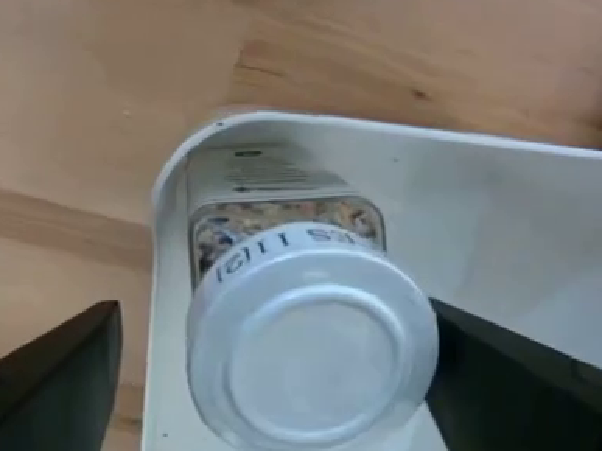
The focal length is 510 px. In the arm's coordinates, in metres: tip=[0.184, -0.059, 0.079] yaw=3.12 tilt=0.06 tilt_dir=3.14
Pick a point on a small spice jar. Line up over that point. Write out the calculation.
Small spice jar: at (302, 330)
Going straight down, the gripper lands at: (279, 328)
Offset right in the image ~ 0.001 m
Offset up in the image ~ 0.012 m
Image right, in the arm's axes = (cos(yaw), sin(yaw)) = (cos(3.12), sin(3.12)) = (-1.000, 0.022)
Image up, in the arm's axes = (-sin(yaw), cos(yaw)) = (-0.022, -1.000)
Move = offset right * image right + offset up * image up = 0.001 * (-1.000, 0.022) + 0.012 * (-0.022, -1.000) = (-0.001, -0.012) m
Goal = tip + move = (0.184, -0.059) + (-0.001, -0.012) = (0.183, -0.071) m
Length of the move = sqrt((-0.001)**2 + (-0.012)**2) = 0.012 m
Lined up before the move (within 0.02 m)? 0.012 < 0.02, so yes
